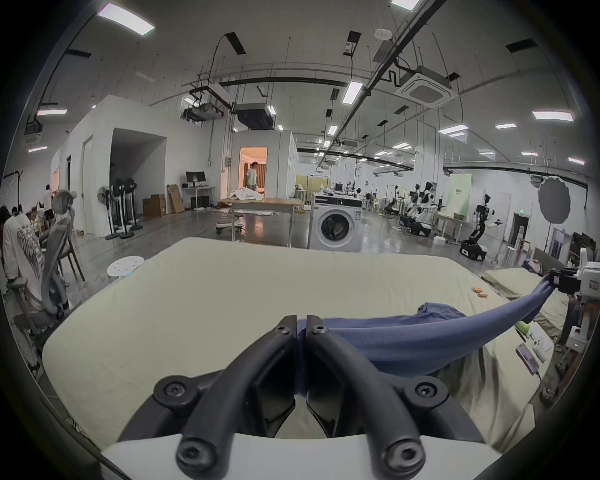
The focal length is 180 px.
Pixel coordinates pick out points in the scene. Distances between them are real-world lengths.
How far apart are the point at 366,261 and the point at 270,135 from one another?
6846 mm

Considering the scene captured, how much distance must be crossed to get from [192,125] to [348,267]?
22.306 feet

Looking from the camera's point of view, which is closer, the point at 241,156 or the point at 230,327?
the point at 230,327

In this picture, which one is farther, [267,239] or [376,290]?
[267,239]

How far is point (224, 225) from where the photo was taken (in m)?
3.02

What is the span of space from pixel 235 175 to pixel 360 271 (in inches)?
277.41

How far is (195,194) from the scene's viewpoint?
17.261 feet

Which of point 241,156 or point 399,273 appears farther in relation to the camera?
point 241,156

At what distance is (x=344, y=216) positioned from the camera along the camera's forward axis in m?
2.09

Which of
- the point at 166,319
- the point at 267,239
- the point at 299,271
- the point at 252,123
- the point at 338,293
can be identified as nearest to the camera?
the point at 166,319

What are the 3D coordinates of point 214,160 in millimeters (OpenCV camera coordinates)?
(-3208, -2974, 5691)

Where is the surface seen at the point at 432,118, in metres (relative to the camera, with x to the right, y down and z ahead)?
(5.467, -5.059, 4.836)

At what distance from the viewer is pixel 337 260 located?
3.117ft

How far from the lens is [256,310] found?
1.700ft

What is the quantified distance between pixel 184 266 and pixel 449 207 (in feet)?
21.25

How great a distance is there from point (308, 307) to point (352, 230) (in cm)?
174.2

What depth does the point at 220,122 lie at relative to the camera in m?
5.24

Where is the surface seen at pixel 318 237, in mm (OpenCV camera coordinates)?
(227, -30, 2178)

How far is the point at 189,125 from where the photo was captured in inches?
172.91

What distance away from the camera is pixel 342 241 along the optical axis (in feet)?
7.23

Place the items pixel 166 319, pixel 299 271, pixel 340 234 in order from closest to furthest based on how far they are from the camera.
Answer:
pixel 166 319 < pixel 299 271 < pixel 340 234

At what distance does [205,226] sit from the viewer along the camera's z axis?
3.48 metres

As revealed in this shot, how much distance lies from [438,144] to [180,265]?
28.343 feet
